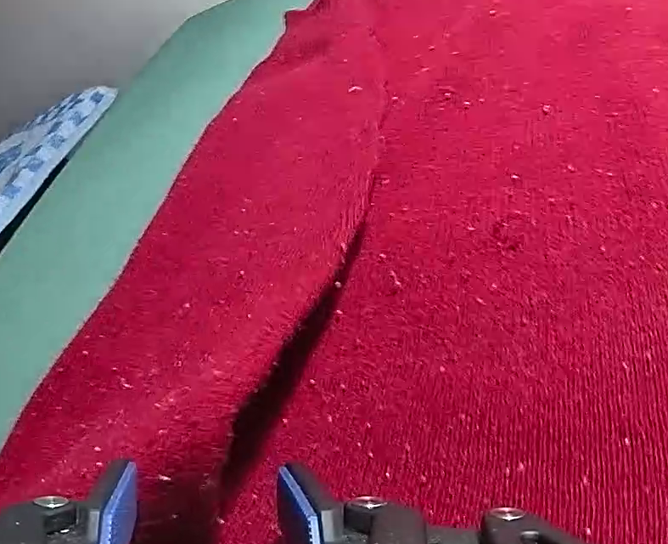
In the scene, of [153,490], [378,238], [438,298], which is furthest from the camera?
[378,238]

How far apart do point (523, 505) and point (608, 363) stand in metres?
0.047

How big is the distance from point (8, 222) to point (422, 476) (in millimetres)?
660

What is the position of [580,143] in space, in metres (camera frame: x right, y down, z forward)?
(0.099, -0.051, 0.237)

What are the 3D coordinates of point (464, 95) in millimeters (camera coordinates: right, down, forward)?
(65, -85, 297)

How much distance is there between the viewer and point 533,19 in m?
0.315

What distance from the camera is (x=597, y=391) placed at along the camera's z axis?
0.164 m

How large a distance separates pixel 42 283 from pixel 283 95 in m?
0.201

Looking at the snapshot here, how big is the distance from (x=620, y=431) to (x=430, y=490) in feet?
0.178

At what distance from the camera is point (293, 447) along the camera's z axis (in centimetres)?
19.7

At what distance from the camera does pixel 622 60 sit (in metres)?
0.256

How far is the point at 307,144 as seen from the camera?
30.8 cm

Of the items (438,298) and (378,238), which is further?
(378,238)

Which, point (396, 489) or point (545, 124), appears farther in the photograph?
point (545, 124)

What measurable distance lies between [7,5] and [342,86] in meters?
0.660

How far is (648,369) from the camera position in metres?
0.161

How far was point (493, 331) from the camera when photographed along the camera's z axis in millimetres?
195

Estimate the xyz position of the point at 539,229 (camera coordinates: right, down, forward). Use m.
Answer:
(0.073, -0.015, 0.216)

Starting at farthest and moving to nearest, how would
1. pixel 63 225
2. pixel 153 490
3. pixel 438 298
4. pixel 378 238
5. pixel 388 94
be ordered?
pixel 63 225 → pixel 388 94 → pixel 378 238 → pixel 438 298 → pixel 153 490

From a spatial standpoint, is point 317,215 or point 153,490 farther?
point 317,215

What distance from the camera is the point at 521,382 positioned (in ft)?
0.581

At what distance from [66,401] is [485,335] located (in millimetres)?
163

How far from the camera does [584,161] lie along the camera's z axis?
0.229 metres
